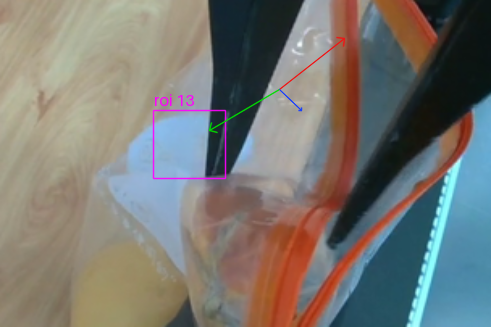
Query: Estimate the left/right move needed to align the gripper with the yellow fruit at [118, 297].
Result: 9 centimetres left
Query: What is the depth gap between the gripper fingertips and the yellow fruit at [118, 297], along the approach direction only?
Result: 10 centimetres
